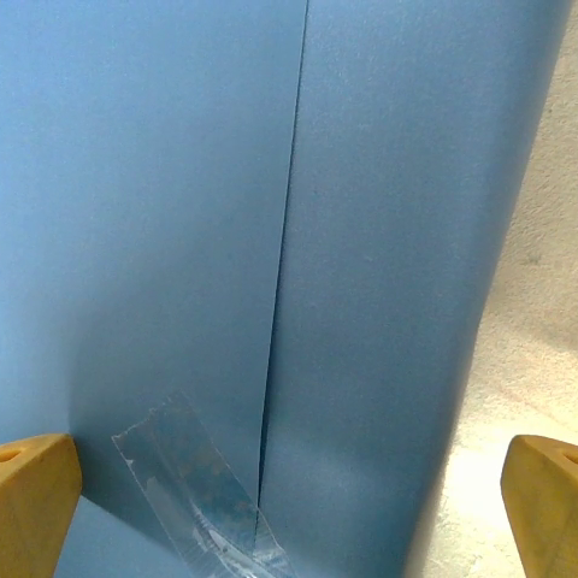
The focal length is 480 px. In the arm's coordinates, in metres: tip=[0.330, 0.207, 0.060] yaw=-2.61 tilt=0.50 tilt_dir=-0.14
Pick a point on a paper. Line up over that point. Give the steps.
Paper: pixel (98, 217)
Spot straight below the gripper: (290, 457)
Gap right in the picture ~ -0.033 m
Gap up in the picture ~ 0.047 m
Picture right, in the arm's axes = (cos(yaw), sin(yaw)) = (cos(-2.61), sin(-2.61)) = (-0.862, -0.507)
Picture up, in the arm's axes = (-sin(yaw), cos(yaw)) = (0.507, -0.862)
Move = gap right * picture right + gap up * picture up = -0.033 * (-0.862, -0.507) + 0.047 * (0.507, -0.862) = (0.052, -0.024) m
Target = tip + move = (0.330, 0.207) + (0.052, -0.024) = (0.382, 0.183) m
Length of the move = sqrt(0.052**2 + (-0.024)**2) = 0.057 m
Lined up before the move (within 0.02 m)? 0.057 >= 0.02, so no
